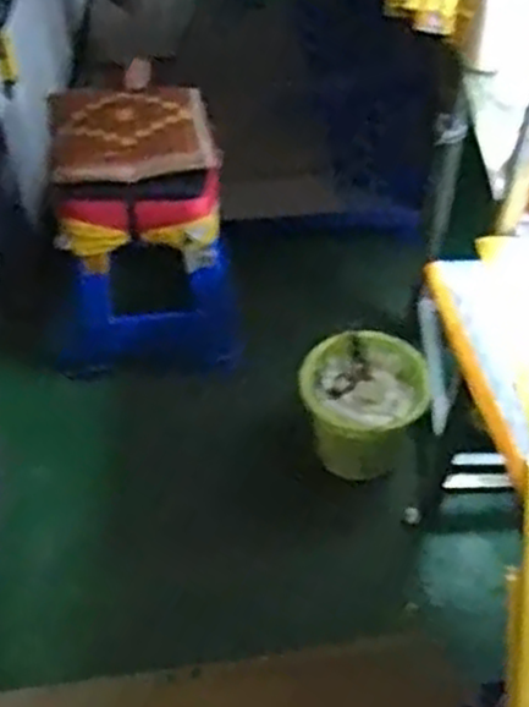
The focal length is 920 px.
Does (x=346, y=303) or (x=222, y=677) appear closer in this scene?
(x=222, y=677)

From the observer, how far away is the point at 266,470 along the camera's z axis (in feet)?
6.822

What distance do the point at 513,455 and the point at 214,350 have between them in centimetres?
111.4

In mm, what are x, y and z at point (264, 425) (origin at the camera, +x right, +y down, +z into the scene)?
(1, 167, 2126)

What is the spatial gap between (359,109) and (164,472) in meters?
1.207

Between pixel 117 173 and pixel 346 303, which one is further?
pixel 346 303

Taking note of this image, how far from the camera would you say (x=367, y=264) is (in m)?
2.210

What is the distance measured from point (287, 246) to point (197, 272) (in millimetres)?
308

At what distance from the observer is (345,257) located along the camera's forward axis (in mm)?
2214

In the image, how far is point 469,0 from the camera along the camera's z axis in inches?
64.66

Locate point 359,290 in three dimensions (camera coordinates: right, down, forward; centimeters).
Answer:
(23.0, -15.0, 221.3)

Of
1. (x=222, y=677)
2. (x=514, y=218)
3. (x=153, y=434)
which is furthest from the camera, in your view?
(x=153, y=434)

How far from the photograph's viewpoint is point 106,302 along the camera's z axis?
6.528 ft

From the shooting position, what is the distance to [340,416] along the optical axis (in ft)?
6.354

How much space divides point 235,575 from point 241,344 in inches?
21.67

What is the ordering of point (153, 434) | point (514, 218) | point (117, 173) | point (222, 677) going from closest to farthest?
1. point (514, 218)
2. point (222, 677)
3. point (117, 173)
4. point (153, 434)

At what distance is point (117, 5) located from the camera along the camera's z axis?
2.575m

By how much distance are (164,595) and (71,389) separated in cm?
48.8

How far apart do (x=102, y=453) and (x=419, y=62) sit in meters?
1.329

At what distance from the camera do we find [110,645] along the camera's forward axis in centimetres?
192.6

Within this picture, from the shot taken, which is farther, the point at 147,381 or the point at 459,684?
the point at 147,381

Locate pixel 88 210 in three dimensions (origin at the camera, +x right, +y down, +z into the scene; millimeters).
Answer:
(-349, -281, 1906)

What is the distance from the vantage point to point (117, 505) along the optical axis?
2.017 metres
